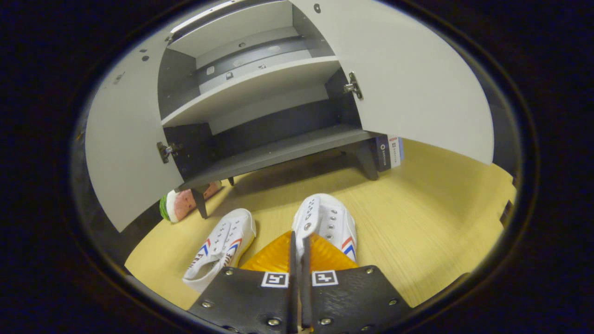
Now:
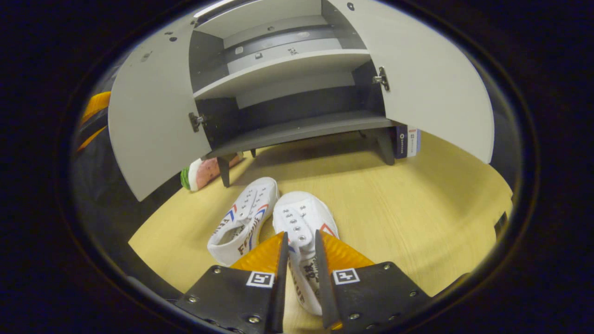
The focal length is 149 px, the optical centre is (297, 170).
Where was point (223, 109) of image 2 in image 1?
[195, 136]
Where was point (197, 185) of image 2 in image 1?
[177, 217]
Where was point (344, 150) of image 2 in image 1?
[323, 170]
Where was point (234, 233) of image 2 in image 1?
[210, 266]
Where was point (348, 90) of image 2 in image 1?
[322, 104]
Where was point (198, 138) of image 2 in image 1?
[169, 170]
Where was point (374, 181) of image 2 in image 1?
[358, 201]
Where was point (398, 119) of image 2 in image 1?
[375, 130]
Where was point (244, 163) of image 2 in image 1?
[222, 192]
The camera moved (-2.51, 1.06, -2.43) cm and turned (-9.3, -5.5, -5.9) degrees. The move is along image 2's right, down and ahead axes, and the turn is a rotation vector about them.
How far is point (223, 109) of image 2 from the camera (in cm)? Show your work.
In image 1: (195, 136)
Lens distortion: too large to triangulate
Depth ≈ 43.4 cm
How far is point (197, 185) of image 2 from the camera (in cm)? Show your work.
In image 1: (177, 217)
Lens distortion: too large to triangulate
Depth ≈ 43.3 cm
